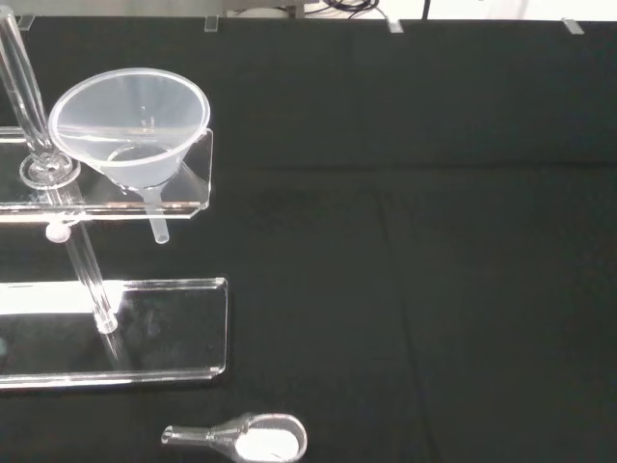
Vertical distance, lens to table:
43.9 cm.
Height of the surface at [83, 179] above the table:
18.2 cm.
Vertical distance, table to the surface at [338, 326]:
0.0 cm.
